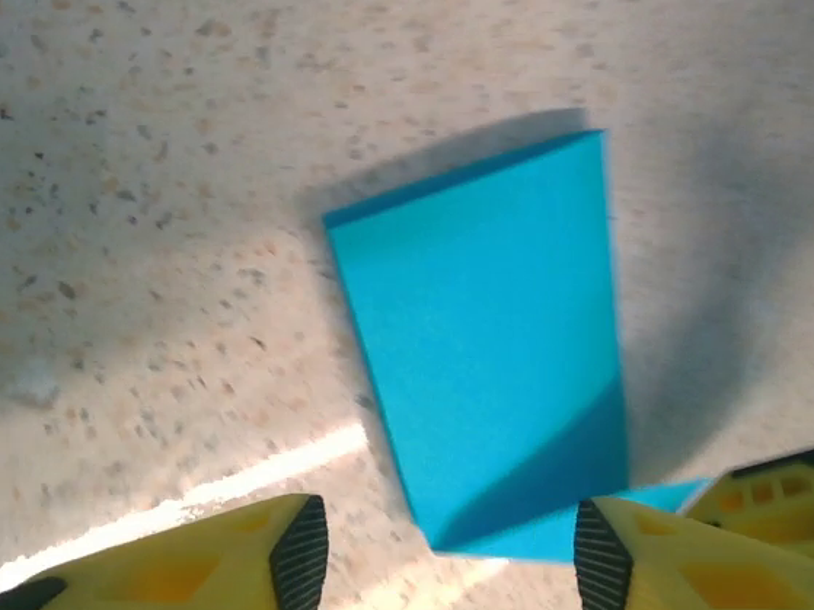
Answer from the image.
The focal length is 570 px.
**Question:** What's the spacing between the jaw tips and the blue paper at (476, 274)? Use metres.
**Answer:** 0.078 metres.

